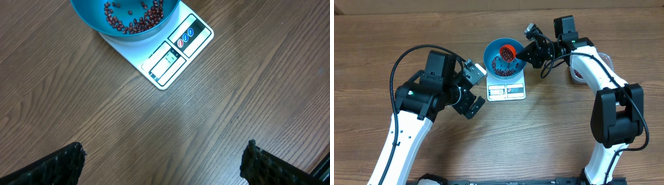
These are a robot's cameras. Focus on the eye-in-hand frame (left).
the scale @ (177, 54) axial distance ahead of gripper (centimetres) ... 24.3
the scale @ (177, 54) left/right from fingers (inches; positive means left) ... -0.9
